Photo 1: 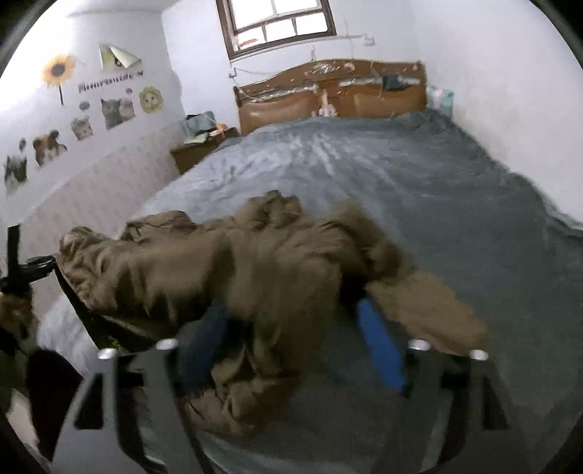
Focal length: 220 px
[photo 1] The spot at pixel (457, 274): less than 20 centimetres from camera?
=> no
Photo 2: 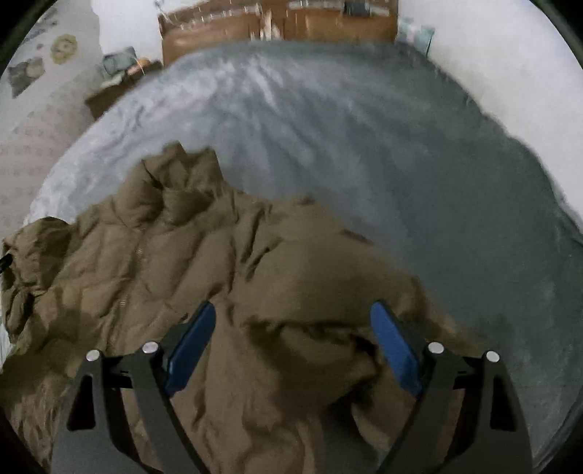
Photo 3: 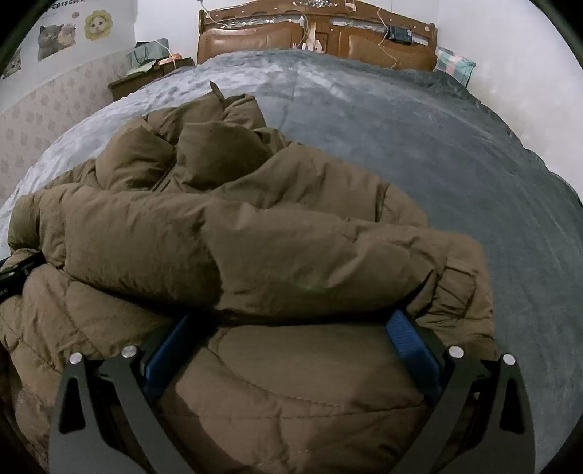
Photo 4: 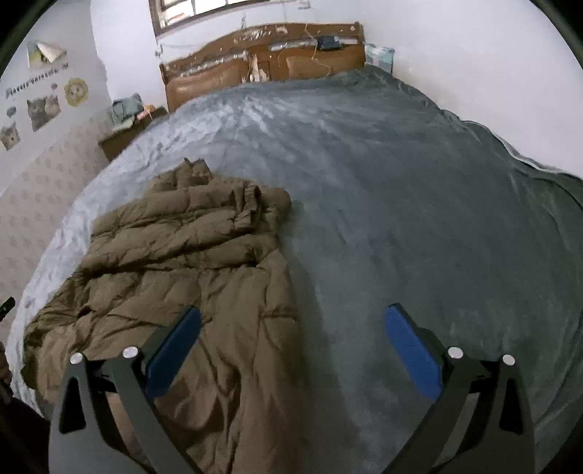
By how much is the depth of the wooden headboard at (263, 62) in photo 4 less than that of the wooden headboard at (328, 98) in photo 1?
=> 25 centimetres
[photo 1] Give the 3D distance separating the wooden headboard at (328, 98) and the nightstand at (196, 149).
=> approx. 133 centimetres
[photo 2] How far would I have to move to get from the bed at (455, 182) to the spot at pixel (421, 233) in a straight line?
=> approx. 16 centimetres
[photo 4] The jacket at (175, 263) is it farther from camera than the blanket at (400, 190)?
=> no
